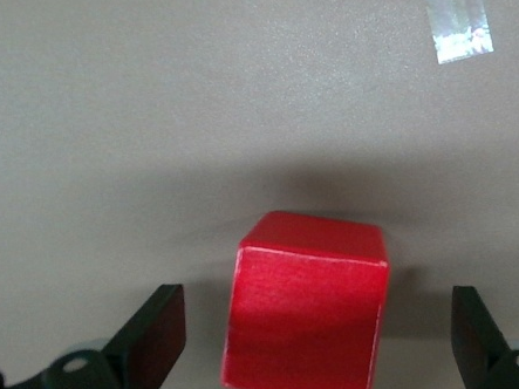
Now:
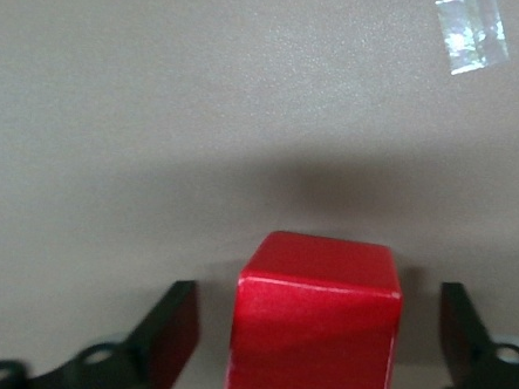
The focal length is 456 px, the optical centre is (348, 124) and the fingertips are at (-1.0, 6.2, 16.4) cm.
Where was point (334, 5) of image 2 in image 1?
out of view
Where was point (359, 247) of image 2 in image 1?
[352, 225]
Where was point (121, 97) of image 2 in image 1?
[127, 84]
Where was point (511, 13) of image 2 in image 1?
[495, 6]
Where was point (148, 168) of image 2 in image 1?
[152, 152]
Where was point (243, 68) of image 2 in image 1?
[242, 57]
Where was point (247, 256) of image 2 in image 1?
[245, 235]
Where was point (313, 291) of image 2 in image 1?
[306, 260]
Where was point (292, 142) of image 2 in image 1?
[288, 128]
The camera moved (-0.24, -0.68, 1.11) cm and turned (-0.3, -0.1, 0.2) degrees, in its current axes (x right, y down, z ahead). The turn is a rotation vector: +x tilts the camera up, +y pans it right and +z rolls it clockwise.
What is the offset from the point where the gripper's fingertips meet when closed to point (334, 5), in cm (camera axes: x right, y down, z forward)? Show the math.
Same point in image 1: out of view, so can't triangulate
Estimated depth ~ 17.9 cm
Right of the camera = (x - centre x) * depth / focal length = (334 - 348) * 17.9 / 456 = -0.5 cm
Down from the camera = (y - centre y) * depth / focal length = (5 - 124) * 17.9 / 456 = -4.7 cm
From the fingertips = (right, down, depth) - fingertips = (-0.5, -4.7, 17.9) - (-1.0, 6.2, 16.4) = (0.5, -10.9, 1.5) cm
Between the fingers? no
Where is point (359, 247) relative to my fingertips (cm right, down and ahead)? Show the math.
Same point in image 1: (352, 225)
Lens distortion: small
With the camera's turn undone = (352, 225) rotated by (0.3, 0.1, -0.2) degrees = (353, 222)
Shift in y = 222 - 247 = -25 px
Pixels from centre = 222 - 124 = 98 px
Depth = (focal length * move down - pixels from centre * move ahead) / shift = (456 * (-0.68) - 98 * 1.11) / (-25) = (-310.08 - 108.78) / (-25) = -418.86 / (-25) = 16.8 cm
Right of the camera = (x - centre x) * depth / focal length = (359 - 348) * 16.8 / 456 = 0.4 cm
Down from the camera = (y - centre y) * depth / focal length = (247 - 124) * 16.8 / 456 = 4.5 cm
From the fingertips = (right, down, depth) - fingertips = (0.4, 4.5, 16.8) - (-1.0, 6.2, 16.4) = (1.4, -1.7, 0.4) cm
Between the fingers? maybe
